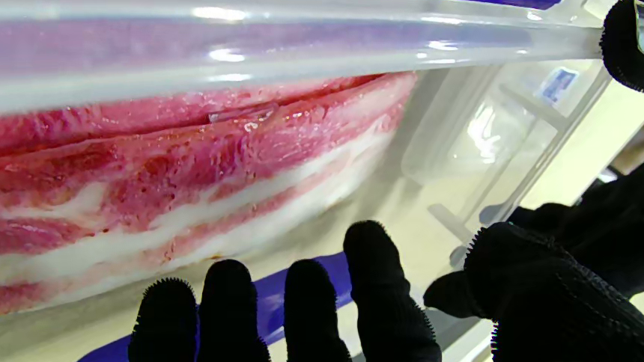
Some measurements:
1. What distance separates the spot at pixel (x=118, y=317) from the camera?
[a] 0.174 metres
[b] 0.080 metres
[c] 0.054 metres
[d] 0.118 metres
a
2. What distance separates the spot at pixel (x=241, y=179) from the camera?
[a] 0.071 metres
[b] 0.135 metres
b
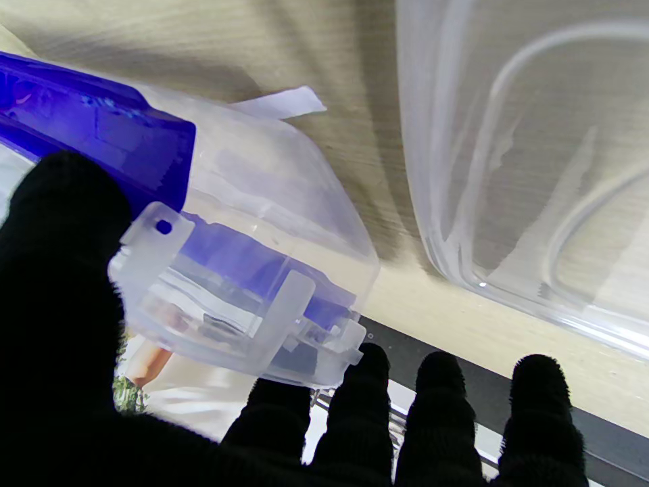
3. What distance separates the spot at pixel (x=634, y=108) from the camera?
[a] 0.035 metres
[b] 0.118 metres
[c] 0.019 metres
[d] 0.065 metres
d
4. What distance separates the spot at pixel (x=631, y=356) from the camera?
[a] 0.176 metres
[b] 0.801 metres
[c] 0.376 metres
a
